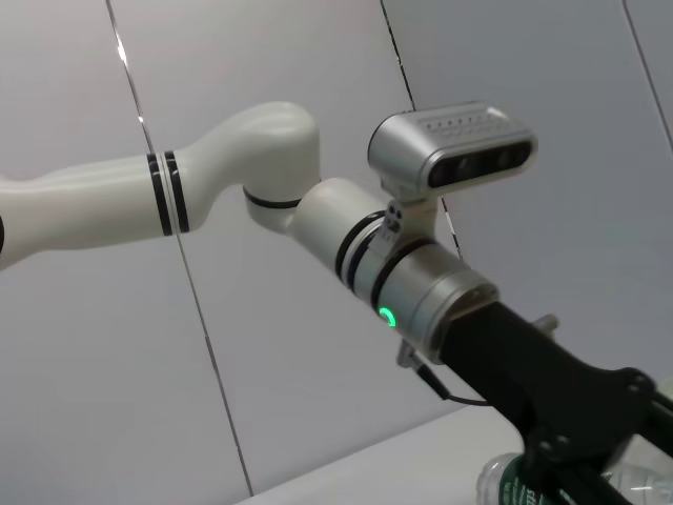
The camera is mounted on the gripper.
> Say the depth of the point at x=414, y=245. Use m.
0.395 meters
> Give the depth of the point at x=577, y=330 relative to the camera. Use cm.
79.7 centimeters
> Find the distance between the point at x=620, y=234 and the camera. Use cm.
69.7 centimeters
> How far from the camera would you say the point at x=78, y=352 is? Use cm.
77.4 centimeters
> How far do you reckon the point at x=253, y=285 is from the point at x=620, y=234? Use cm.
45.7 centimeters
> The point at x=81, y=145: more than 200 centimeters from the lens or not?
No
